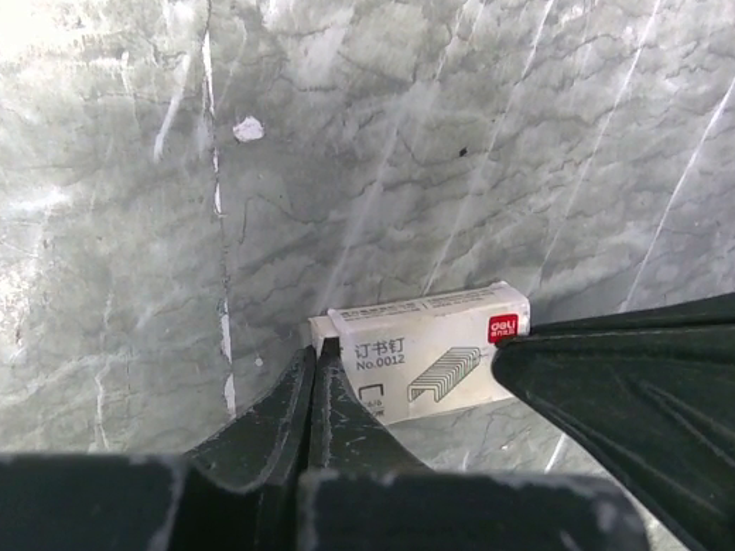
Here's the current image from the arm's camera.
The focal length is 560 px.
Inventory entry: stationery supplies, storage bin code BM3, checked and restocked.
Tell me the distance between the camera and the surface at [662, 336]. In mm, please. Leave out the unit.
133
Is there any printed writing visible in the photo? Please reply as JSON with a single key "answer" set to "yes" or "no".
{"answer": "yes"}
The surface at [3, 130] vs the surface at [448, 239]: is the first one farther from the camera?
no
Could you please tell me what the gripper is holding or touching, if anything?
A small box of staples
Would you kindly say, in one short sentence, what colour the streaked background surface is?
The background surface is grey.
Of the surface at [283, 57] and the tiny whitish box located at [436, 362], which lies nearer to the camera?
surface at [283, 57]
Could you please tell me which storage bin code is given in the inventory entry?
BM3
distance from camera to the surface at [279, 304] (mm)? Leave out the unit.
148
